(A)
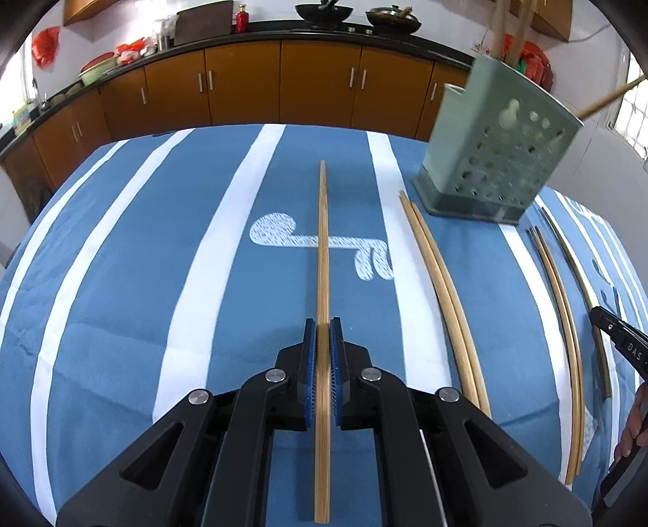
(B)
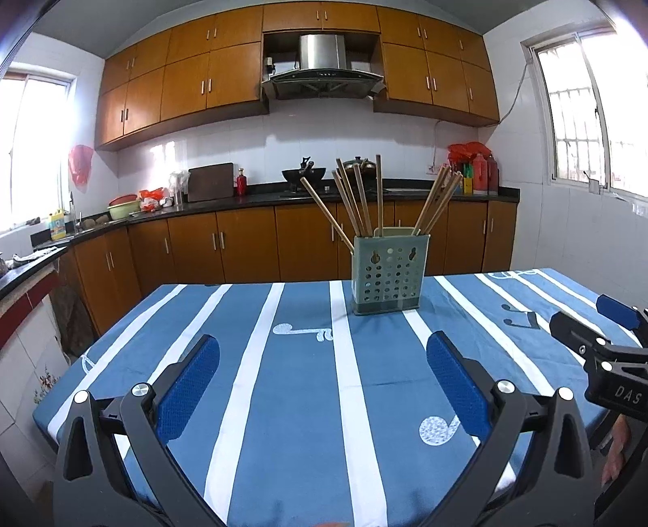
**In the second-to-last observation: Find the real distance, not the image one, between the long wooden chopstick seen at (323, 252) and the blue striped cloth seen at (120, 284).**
approximately 14.4 centimetres

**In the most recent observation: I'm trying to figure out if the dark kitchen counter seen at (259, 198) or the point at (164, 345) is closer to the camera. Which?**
the point at (164, 345)

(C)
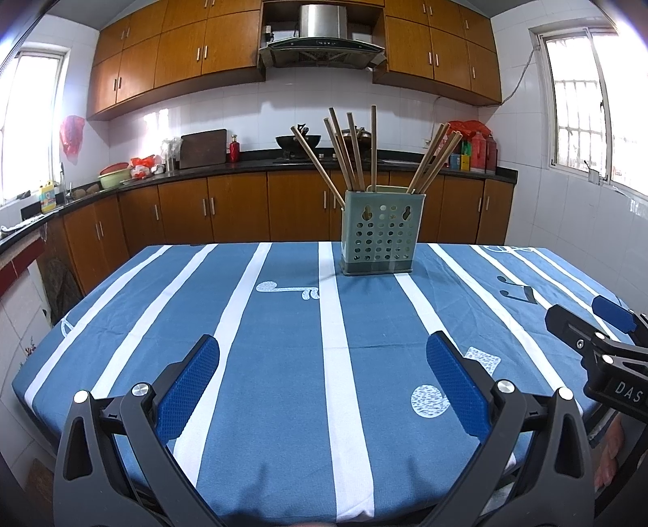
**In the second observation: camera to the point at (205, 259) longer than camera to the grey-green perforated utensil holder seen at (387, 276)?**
yes

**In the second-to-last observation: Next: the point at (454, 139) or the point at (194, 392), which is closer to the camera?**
the point at (194, 392)

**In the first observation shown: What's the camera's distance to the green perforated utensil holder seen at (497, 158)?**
approximately 14.9 centimetres

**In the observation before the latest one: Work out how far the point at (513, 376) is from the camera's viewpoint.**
approximately 23.9 centimetres

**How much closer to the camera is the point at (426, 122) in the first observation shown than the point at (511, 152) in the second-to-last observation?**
37.8 centimetres

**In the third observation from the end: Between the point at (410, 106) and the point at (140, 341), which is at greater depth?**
the point at (410, 106)

